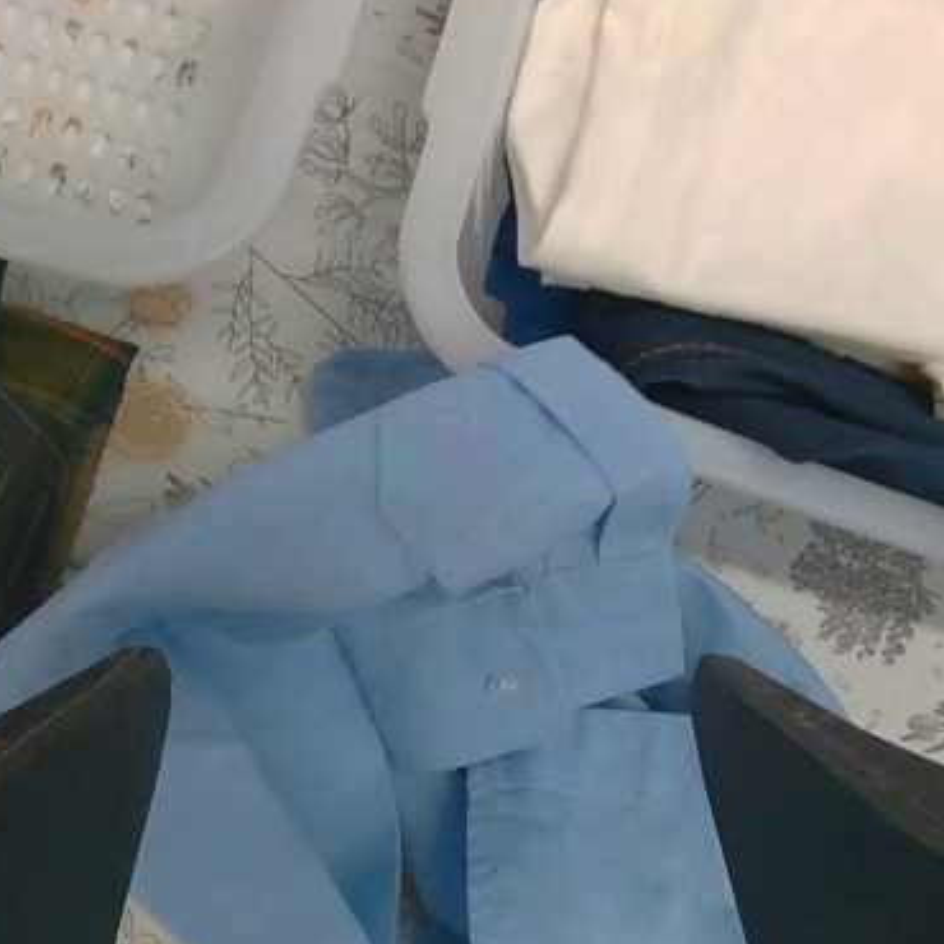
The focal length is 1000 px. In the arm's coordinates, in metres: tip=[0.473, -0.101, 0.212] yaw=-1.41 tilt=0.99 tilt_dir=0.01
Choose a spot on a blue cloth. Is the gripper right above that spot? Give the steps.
Blue cloth: pixel (432, 623)
Where the gripper would land: (322, 665)
Offset right in the picture ≈ 0.030 m
Offset up in the picture ≈ 0.011 m
Picture right, in the arm's axes = (cos(yaw), sin(yaw)) = (cos(-1.41), sin(-1.41)) = (0.160, -0.987)
Picture up, in the arm's axes = (-sin(yaw), cos(yaw)) = (0.987, 0.160)
Move = offset right × picture right + offset up × picture up = 0.030 × (0.160, -0.987) + 0.011 × (0.987, 0.160) = (0.016, -0.028) m
Target = tip + move = (0.473, -0.101) + (0.016, -0.028) = (0.489, -0.129) m
Length of the move = √(0.016² + (-0.028)²) = 0.032 m
Lined up (within 0.02 m)? 0.032 ≥ 0.02, so no
